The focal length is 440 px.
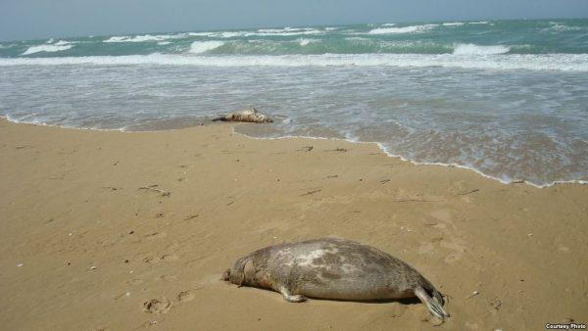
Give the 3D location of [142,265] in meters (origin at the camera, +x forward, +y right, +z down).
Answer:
(4.19, -1.44, 0.95)

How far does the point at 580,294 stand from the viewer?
3436 mm

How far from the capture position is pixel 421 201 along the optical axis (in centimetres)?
514

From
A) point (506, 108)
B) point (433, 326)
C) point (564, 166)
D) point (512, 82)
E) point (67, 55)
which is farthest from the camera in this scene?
point (67, 55)

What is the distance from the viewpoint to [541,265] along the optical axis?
3.82 metres

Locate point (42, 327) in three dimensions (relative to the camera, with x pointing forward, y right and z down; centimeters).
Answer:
(337, -192, 124)

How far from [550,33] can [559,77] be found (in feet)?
51.3

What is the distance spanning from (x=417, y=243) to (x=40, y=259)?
147 inches

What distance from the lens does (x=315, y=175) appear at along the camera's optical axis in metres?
6.14

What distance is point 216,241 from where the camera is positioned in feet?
15.2

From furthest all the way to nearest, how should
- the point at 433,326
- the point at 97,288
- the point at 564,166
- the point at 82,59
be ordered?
the point at 82,59
the point at 564,166
the point at 97,288
the point at 433,326

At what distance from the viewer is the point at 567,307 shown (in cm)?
329

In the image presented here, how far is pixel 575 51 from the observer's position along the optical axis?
19422 mm

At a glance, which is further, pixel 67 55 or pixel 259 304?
pixel 67 55

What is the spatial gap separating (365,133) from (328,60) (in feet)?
45.4

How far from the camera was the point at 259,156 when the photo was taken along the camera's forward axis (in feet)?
23.3

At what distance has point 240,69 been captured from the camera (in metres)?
20.2

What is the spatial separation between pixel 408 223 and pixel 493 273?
42.9 inches

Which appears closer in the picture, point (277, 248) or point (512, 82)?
point (277, 248)

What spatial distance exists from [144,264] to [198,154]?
3378 millimetres

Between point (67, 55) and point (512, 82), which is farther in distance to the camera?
point (67, 55)

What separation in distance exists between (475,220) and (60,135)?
812cm

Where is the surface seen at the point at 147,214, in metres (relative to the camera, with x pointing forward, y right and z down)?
(5.29, -1.76, 0.59)
